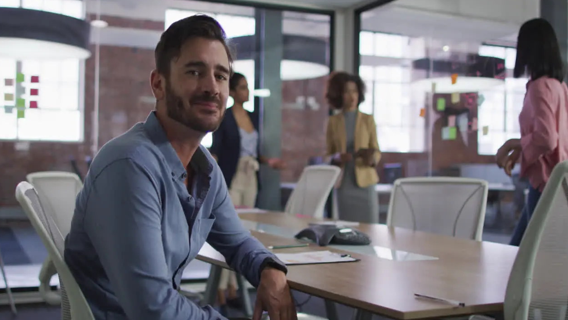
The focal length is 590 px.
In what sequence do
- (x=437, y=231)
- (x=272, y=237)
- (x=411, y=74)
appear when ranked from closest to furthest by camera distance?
(x=272, y=237) < (x=437, y=231) < (x=411, y=74)

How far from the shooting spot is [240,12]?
583 cm

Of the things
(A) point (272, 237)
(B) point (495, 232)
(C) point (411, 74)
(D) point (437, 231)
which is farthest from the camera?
(C) point (411, 74)

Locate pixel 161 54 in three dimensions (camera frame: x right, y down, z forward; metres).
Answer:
(-0.32, -0.28, 1.54)

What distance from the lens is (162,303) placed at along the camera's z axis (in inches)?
50.1

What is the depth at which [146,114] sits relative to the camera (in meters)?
5.40

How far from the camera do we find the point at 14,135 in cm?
487

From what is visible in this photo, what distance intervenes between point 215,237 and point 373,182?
10.1 ft

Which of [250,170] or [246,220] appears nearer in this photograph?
[246,220]

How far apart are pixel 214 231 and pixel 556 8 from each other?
3.07 meters

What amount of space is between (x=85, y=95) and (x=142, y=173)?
13.4 ft

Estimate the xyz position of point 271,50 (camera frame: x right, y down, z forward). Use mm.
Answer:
(-124, -1102, 5955)

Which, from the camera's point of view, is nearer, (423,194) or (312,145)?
(423,194)

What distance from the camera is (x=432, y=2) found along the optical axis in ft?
16.8

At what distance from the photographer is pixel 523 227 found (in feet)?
9.75

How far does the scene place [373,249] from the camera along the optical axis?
2.09m

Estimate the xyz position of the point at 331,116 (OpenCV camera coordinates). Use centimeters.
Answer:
(41, -37, 502)

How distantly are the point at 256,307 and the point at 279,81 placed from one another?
461 centimetres

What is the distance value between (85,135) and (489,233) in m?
3.38

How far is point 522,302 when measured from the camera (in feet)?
4.07

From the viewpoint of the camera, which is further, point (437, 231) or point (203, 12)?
point (203, 12)

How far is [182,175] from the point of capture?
4.88ft

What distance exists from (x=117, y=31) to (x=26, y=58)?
79cm
